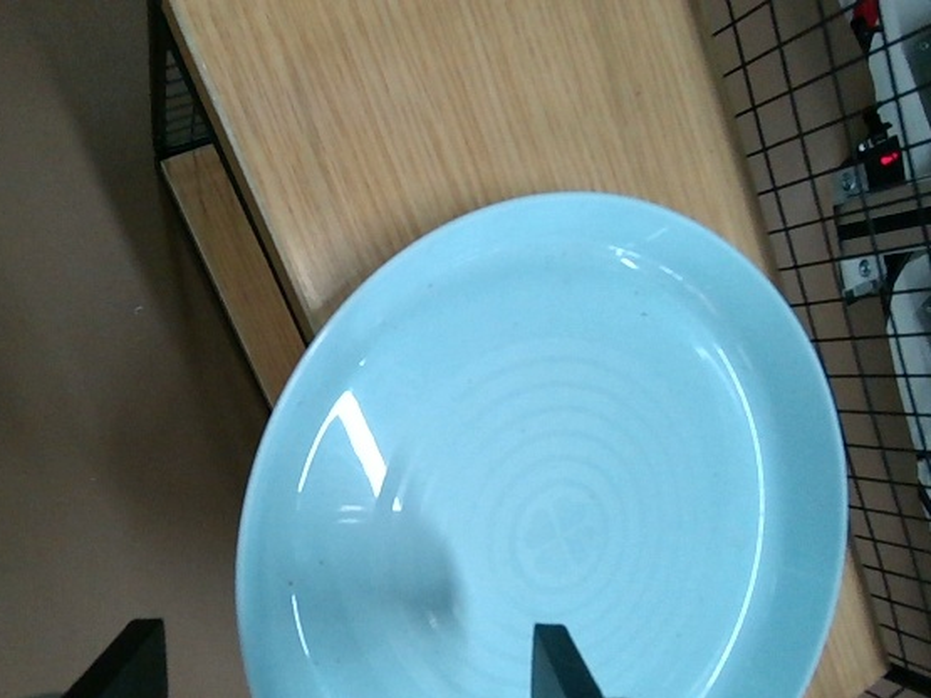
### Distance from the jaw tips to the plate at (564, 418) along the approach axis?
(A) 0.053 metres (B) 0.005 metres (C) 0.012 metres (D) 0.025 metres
(D)

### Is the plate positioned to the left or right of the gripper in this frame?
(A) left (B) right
(B)

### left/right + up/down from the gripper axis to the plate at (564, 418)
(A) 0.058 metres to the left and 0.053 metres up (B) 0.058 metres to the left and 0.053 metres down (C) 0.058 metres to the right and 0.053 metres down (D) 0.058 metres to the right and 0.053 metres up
(D)

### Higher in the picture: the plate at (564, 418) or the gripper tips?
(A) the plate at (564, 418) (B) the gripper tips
(A)

